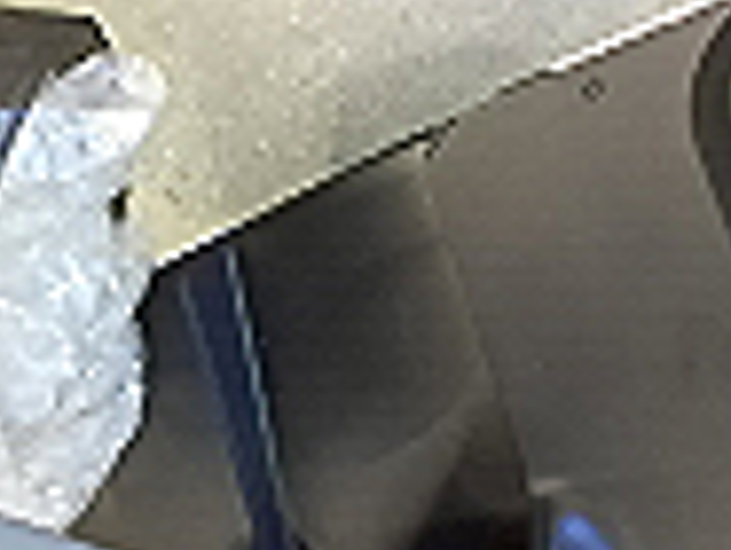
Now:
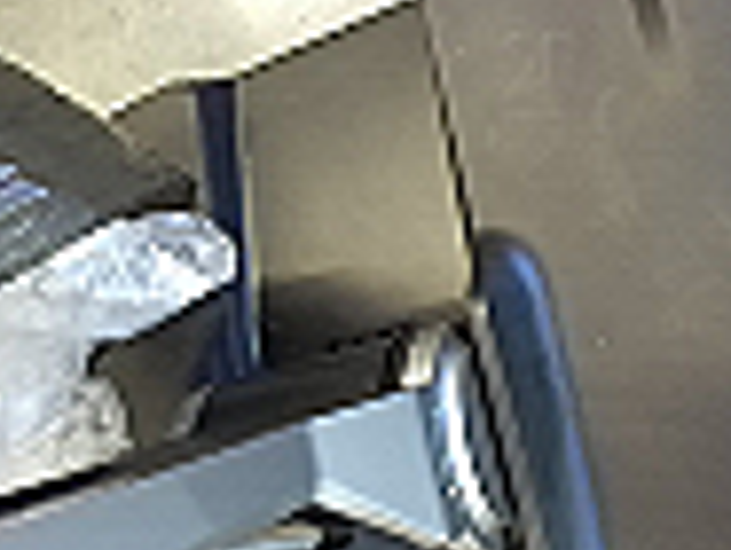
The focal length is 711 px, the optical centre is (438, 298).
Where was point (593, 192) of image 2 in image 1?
[685, 455]
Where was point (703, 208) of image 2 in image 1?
out of view
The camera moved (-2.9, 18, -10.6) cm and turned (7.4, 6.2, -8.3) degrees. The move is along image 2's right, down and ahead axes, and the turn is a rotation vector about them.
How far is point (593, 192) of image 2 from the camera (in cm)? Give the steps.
In image 1: (685, 455)
Lens distortion: small
Without the rotation = (685, 455) rotated by (-7.4, -6.2, 8.3) degrees = (578, 578)
Disparity in y = 578 − 192 = 386 px
Pixels from centre = 578 − 298 = 280 px
Depth = (focal length × move down − pixels from centre × move ahead) ÷ disparity = (711 × 18 − 280 × (-10.6)) ÷ 386 = (12798 − (-2968)) ÷ 386 = 15766 ÷ 386 = 40.8 cm
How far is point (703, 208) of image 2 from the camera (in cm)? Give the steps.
In image 1: out of view, so can't triangulate
Depth ≈ 38.7 cm
